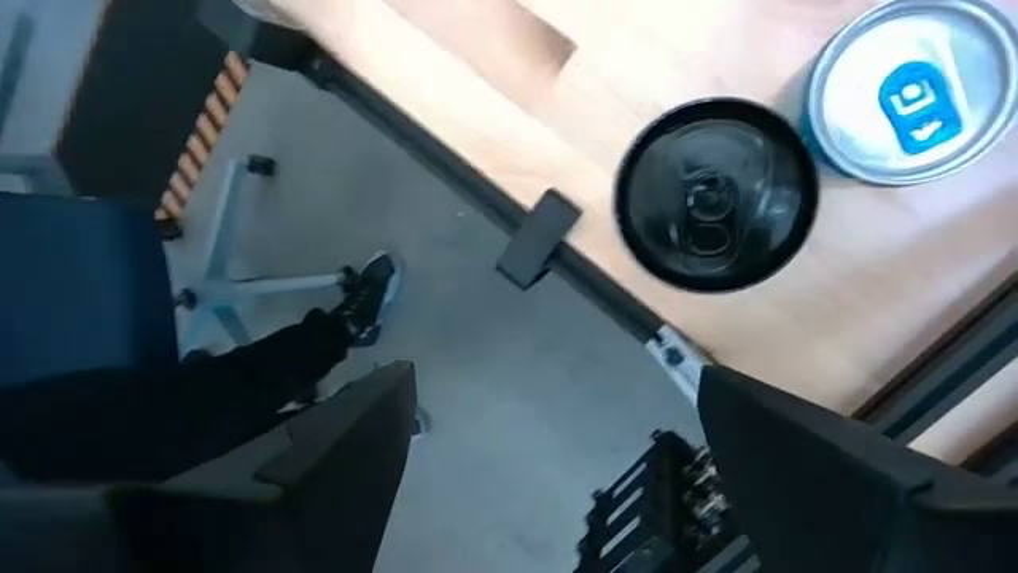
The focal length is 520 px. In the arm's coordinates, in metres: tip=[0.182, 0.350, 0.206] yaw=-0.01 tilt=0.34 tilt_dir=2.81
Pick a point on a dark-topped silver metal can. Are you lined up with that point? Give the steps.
Dark-topped silver metal can: at (718, 194)
Spot straight below the gripper: (644, 236)
Offset right in the image ~ 0.031 m
Offset up in the image ~ 0.034 m
Image right, in the arm's axes = (cos(yaw), sin(yaw)) = (cos(-0.01), sin(-0.01)) = (1.000, -0.010)
Image up, in the arm's axes = (-sin(yaw), cos(yaw)) = (0.010, 1.000)
Move = offset right * image right + offset up * image up = 0.031 * (1.000, -0.010) + 0.034 * (0.010, 1.000) = (0.031, 0.034) m
Target = tip + move = (0.182, 0.350) + (0.031, 0.034) = (0.213, 0.384) m
Distance to move = sqrt(0.031**2 + 0.034**2) = 0.046 m
Lined up (within 0.02 m)? 0.046 >= 0.02, so no
